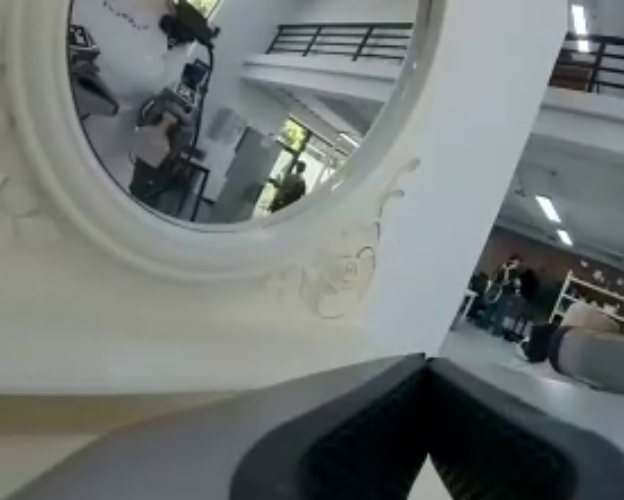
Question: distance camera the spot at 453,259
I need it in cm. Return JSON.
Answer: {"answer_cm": 85.2}

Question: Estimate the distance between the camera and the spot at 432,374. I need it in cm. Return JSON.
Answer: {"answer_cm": 10.4}

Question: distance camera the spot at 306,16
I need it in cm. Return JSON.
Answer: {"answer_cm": 37.9}

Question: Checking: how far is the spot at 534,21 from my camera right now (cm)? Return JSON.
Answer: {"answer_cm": 65.6}

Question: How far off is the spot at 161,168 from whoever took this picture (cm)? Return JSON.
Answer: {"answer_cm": 36.6}

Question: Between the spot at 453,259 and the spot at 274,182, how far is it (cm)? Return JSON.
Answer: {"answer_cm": 58.5}

